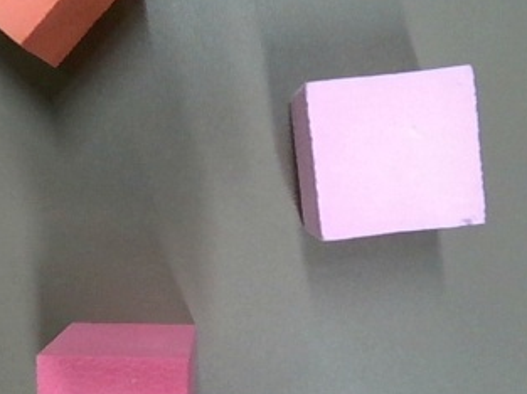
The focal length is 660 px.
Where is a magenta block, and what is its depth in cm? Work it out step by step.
Position in the image: (386, 145)
Edges: (380, 76), (397, 231)
Size in pixels = √((397 - 380)² + (231 - 76)²) = 156 px
Actual size ≈ 5.8 cm
Distance from the camera = focal length · actual size / size in pixels = 660 · 5.8 / 156 = 24.5 cm
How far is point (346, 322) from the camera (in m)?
0.313
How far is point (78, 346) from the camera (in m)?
0.269
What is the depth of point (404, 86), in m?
0.240
